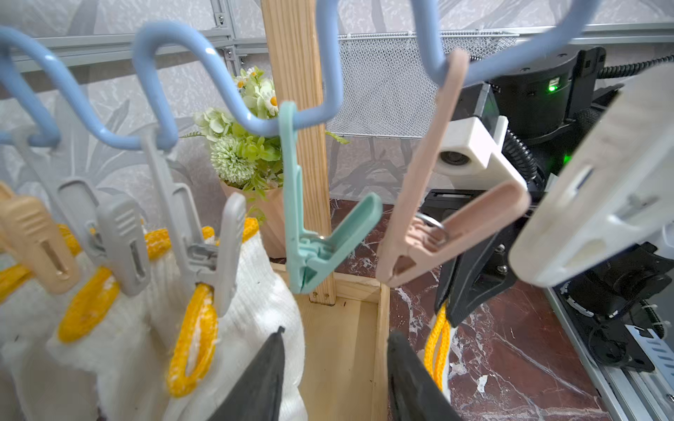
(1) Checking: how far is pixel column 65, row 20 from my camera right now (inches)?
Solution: 12.3 inches
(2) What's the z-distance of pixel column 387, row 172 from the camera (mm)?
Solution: 710 millimetres
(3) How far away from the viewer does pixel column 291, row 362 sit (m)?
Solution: 0.135 metres
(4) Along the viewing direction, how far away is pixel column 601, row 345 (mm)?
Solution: 364 millimetres
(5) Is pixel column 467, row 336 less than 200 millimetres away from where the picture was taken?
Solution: Nope
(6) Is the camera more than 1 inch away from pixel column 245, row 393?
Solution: Yep
